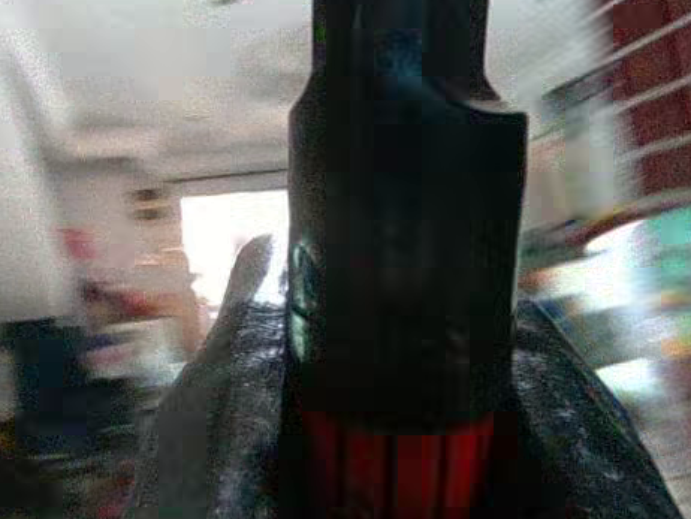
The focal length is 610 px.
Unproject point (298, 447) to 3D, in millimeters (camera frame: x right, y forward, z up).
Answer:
(-5, 60, -19)

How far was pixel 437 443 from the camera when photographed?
0.196 ft

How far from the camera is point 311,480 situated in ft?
0.20

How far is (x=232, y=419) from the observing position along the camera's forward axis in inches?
2.22

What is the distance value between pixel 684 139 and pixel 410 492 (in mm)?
604

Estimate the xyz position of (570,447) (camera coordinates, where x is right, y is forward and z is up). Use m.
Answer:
(0.021, 0.058, -0.018)

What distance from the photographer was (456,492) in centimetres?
6.2

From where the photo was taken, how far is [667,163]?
583 mm

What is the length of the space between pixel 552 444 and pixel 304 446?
0.079ft

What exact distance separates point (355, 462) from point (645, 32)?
2.118 feet

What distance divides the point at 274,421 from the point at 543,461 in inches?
1.00

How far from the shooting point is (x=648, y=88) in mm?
593

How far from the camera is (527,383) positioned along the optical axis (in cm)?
6.3

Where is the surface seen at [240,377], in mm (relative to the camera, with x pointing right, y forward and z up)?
(-10, 60, -12)

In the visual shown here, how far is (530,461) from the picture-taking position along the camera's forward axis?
0.192ft

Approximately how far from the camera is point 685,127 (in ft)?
1.84
